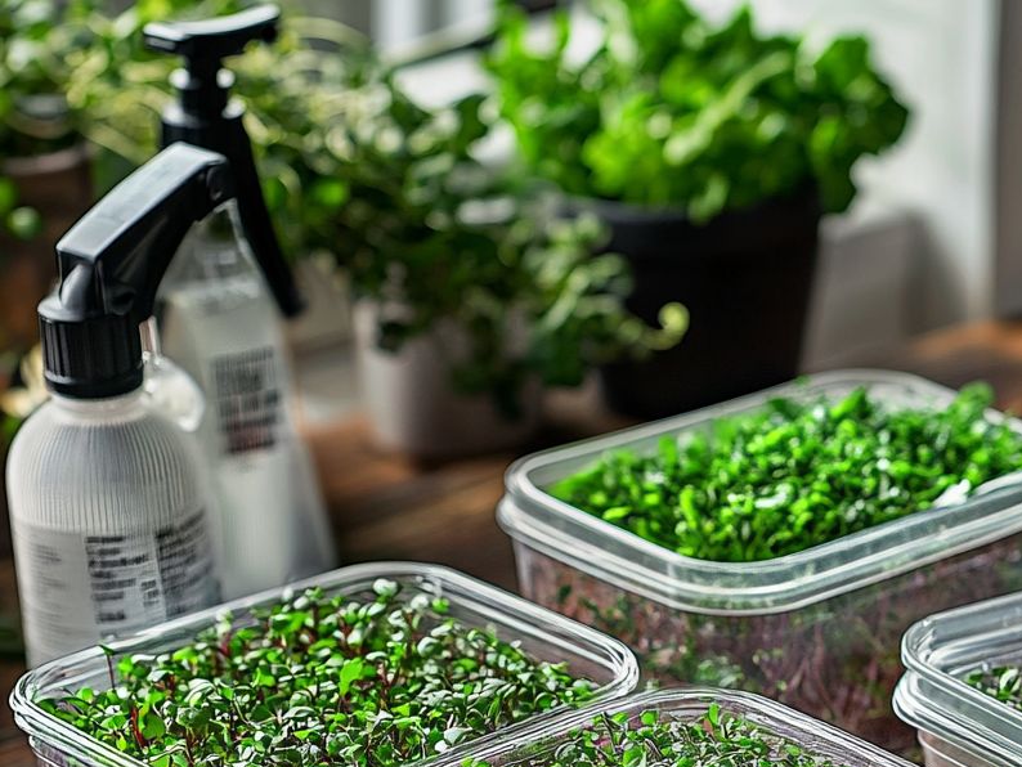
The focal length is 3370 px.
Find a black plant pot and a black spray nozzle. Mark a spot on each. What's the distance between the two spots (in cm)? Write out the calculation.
Black plant pot: at (718, 300), depth ≈ 148.8 cm
Black spray nozzle: at (121, 272), depth ≈ 111.5 cm
Offset across the image ≈ 19.1 cm
Depth offset = 148.8 - 111.5 = 37.3 cm
Straight-line distance = sqrt(offset across the image^2 + depth offset^2) = sqrt(19.1^2 + 37.3^2) = 41.9 cm
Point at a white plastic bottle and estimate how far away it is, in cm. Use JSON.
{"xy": [111, 427], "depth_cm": 114.4}
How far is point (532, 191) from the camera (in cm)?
146.7
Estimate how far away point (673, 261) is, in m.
1.47
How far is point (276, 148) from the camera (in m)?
1.33
